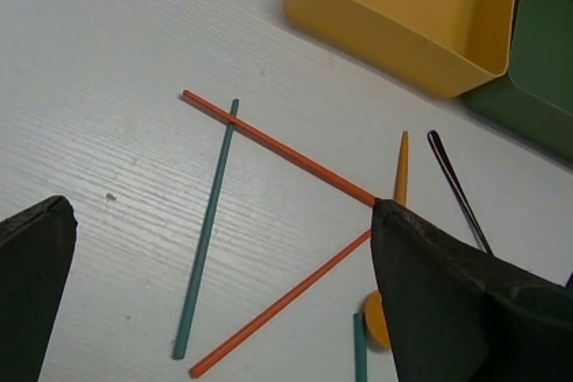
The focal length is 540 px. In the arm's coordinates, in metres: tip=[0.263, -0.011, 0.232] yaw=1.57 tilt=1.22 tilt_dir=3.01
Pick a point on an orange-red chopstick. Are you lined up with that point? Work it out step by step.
Orange-red chopstick: at (251, 131)
Where the gripper would land if lowered vertically: (111, 273)
Offset right in the image: about 0.093 m
Offset up in the image: about 0.106 m
Image right, in the arm's axes = (cos(yaw), sin(yaw)) = (cos(1.57), sin(1.57)) = (0.001, 1.000)
Image up, in the arm's axes = (-sin(yaw), cos(yaw)) = (-1.000, 0.001)
Move = offset right * image right + offset up * image up = 0.093 * (0.001, 1.000) + 0.106 * (-1.000, 0.001) = (-0.106, 0.093) m
New position = tip + move = (0.263, -0.011) + (-0.106, 0.093) = (0.157, 0.082) m
Distance to move = sqrt((-0.106)^2 + 0.093^2) = 0.141 m
Lined up (within 0.02 m)? 0.141 >= 0.02, so no
